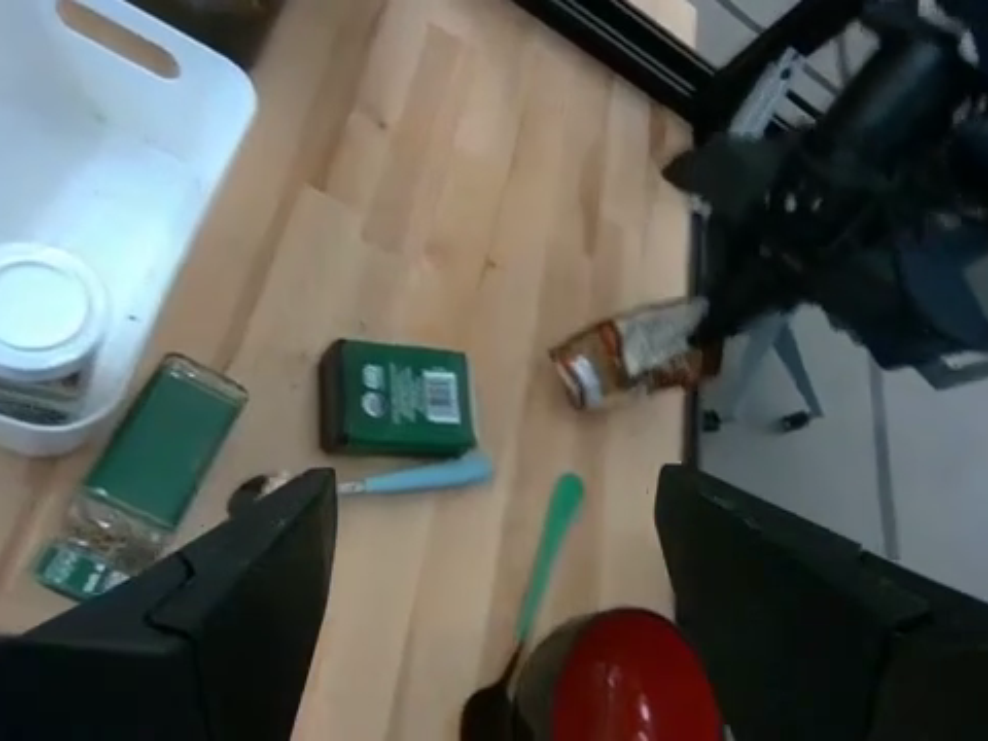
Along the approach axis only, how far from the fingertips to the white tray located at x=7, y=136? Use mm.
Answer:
253
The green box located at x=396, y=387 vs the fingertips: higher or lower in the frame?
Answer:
higher
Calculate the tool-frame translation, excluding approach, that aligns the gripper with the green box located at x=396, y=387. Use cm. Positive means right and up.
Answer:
-3.5, -7.3
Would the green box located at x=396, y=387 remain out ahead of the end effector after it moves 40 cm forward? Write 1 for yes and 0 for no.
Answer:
0
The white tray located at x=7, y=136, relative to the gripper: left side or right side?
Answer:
left
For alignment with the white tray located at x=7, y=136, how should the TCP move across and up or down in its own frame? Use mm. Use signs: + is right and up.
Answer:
-227, 55
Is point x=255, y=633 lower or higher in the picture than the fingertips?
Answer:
lower
